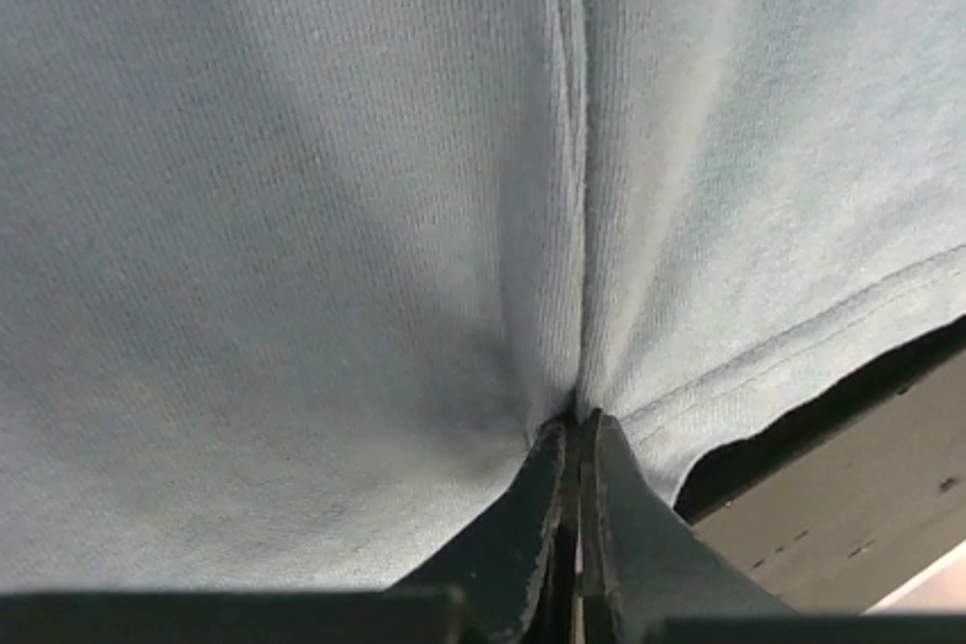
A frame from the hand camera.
What's the horizontal offset of the cloth at (320, 132) from the tool tip in this view?
1: left: 3 centimetres 2: right: 3 centimetres
Answer: 1
Give the depth of the cloth at (320, 132) relative to the camera.
1: 3 centimetres 2: 17 centimetres 3: 10 centimetres 4: 6 centimetres
Answer: 3
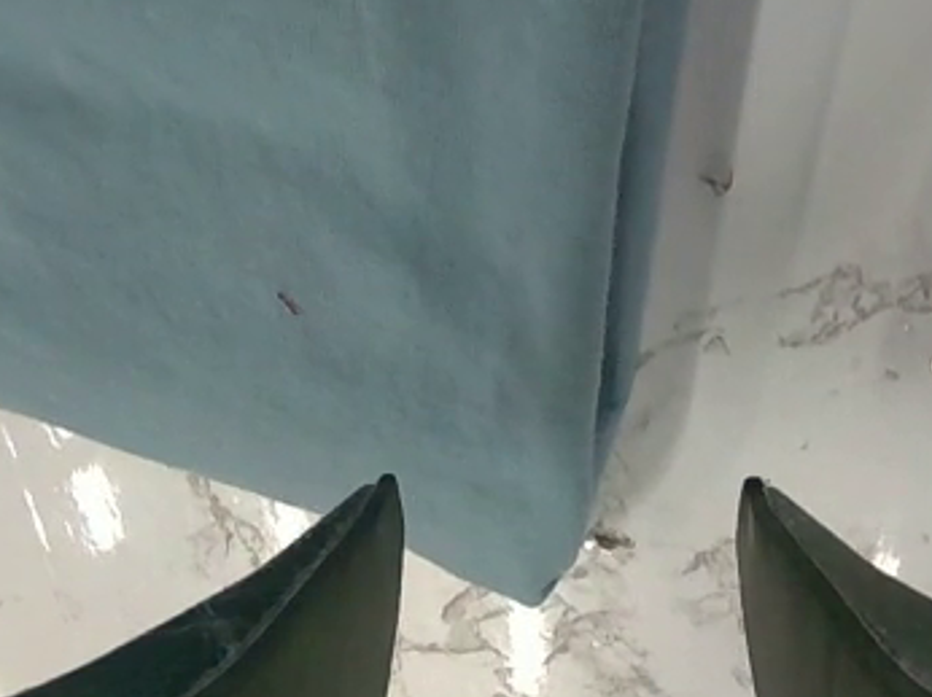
What's the horizontal offset of the cloth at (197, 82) from the tool tip in this view?
1: right: 6 centimetres 2: left: 6 centimetres
Answer: 2
Give the depth of the cloth relative to the camera.
1: 151 centimetres 2: 72 centimetres 3: 34 centimetres 4: 16 centimetres
Answer: 4
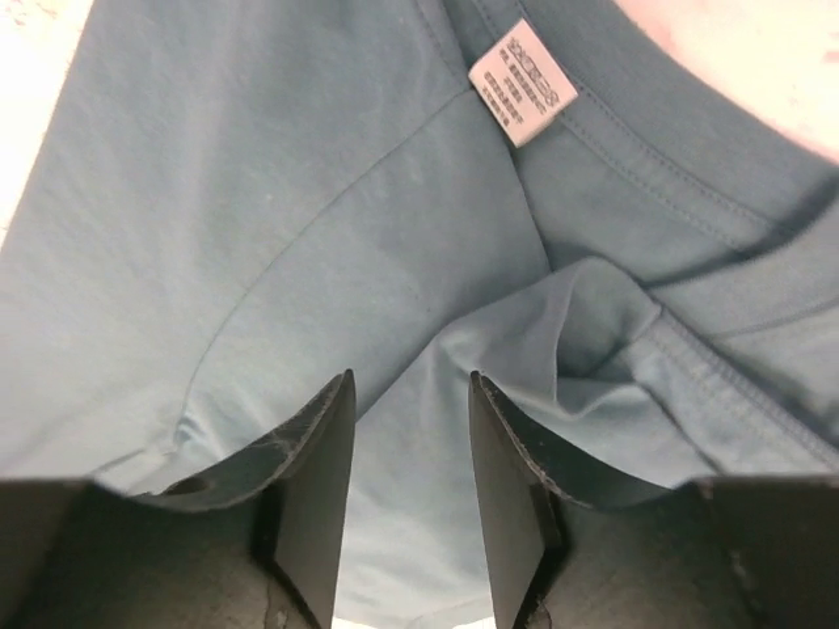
What's the horizontal offset of the cloth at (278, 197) from the tool tip in this view?
1: left: 5 centimetres 2: right: 5 centimetres
Answer: 1
Give the depth of the cloth relative to the camera.
1: 18 centimetres 2: 35 centimetres
Answer: 1
